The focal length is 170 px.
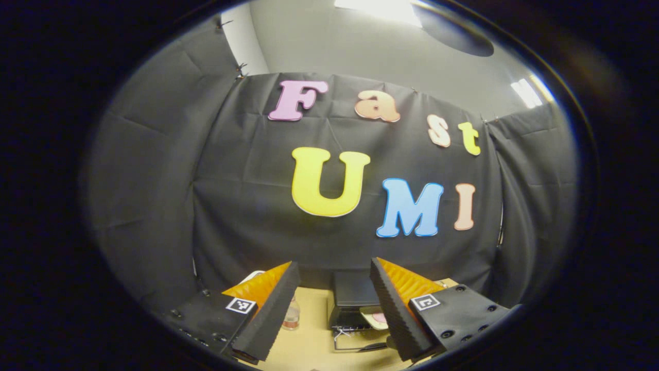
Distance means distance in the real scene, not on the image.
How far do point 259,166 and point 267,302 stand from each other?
0.74m

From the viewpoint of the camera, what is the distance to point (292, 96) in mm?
774

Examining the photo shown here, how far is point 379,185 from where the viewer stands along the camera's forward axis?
2.508 feet

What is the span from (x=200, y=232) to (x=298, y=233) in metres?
0.54

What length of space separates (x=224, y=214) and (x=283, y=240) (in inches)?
12.57

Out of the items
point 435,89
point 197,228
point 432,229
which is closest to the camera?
point 197,228

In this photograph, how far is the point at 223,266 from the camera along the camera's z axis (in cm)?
64.6

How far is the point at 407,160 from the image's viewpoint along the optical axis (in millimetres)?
775

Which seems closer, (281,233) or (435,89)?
(281,233)

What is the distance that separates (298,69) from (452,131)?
226.8 cm

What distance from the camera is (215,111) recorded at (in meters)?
0.67

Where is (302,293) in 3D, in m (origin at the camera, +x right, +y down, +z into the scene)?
(-0.129, 0.567, 0.629)

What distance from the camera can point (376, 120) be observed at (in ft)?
2.56

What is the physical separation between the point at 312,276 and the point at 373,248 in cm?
33.2

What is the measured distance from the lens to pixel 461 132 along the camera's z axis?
0.79m

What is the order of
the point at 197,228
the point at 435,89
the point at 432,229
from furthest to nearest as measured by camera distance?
the point at 435,89 > the point at 432,229 > the point at 197,228

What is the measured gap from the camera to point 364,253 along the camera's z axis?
27.83 inches

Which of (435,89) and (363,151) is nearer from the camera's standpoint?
(363,151)

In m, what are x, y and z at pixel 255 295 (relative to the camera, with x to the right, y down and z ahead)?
(-0.051, 0.083, 0.082)

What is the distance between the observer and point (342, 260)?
2.292ft

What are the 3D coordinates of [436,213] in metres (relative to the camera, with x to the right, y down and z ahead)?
(0.582, 0.150, 0.749)

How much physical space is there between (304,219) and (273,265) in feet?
1.03
